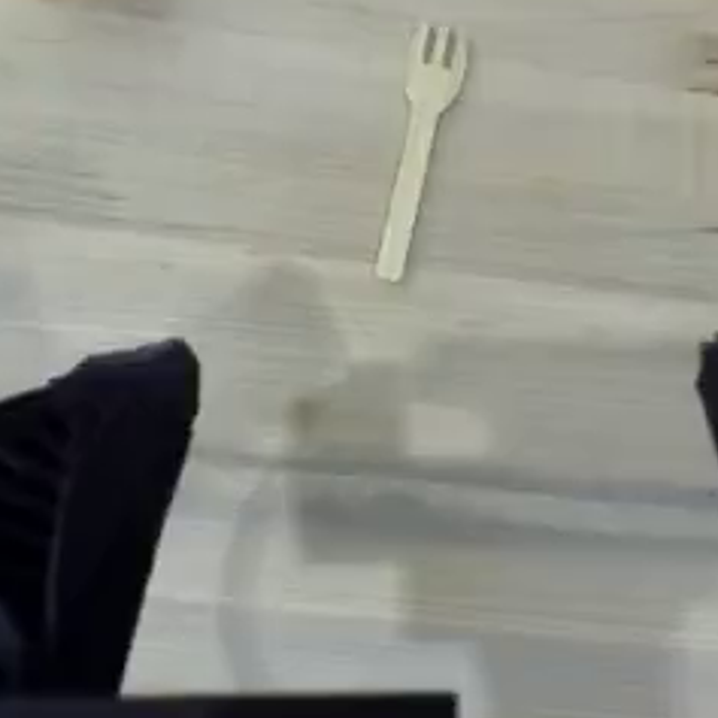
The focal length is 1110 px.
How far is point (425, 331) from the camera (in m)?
0.47
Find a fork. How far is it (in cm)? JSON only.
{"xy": [419, 149], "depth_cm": 46.7}
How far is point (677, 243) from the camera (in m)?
0.48
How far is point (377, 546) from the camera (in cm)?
45.5
